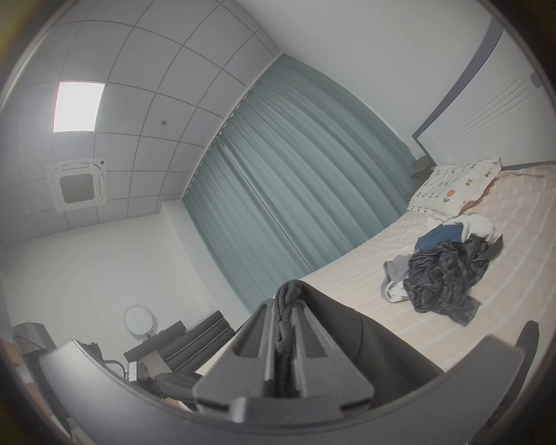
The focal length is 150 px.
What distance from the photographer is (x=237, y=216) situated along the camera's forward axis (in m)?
2.285

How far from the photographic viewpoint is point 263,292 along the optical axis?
7.636ft

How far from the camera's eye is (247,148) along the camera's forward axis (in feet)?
6.566

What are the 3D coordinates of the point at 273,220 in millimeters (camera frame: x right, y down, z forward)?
(-50, -37, 1988)

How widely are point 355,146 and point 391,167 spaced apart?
1.445 ft

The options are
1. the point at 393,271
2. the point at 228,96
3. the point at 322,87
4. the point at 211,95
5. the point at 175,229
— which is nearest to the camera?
the point at 393,271

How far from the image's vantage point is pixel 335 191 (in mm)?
1566

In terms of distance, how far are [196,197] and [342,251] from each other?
276.5cm

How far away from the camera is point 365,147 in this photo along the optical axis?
133.3 centimetres

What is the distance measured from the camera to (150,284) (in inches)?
78.37

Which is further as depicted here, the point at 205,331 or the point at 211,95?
the point at 205,331

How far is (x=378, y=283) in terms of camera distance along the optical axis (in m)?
0.573

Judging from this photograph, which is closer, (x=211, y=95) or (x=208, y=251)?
(x=211, y=95)

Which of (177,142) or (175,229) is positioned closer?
(177,142)

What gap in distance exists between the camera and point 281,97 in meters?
1.621

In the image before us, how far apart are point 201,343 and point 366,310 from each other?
94.95 inches

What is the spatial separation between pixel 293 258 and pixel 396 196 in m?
1.416

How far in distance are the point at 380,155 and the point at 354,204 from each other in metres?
0.592

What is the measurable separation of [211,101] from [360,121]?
6.426ft

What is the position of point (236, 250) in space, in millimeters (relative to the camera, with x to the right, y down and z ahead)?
(-691, 455, 2433)

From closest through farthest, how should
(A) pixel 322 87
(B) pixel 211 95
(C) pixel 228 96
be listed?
1. (A) pixel 322 87
2. (B) pixel 211 95
3. (C) pixel 228 96

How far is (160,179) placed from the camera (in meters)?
2.210

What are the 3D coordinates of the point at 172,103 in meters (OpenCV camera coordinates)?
(-1.315, -1.497, 1.317)
